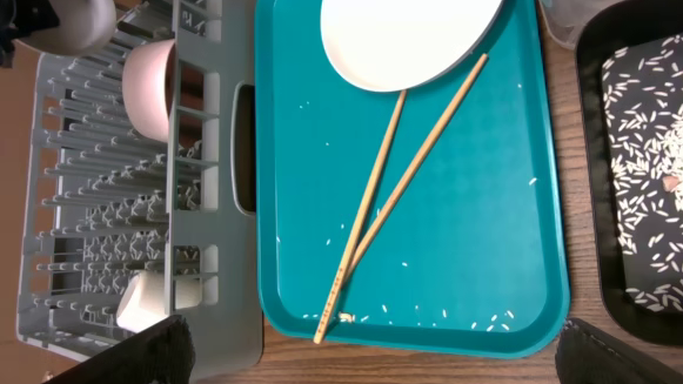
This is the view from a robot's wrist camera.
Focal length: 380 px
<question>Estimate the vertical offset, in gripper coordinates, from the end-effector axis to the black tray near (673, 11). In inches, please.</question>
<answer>It's 3.1 in up in the gripper's frame.</answer>
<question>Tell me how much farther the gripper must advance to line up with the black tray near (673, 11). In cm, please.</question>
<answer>16.5 cm from the fingertips.</answer>
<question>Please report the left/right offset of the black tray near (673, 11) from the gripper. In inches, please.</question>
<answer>That's 6.5 in to the right.</answer>
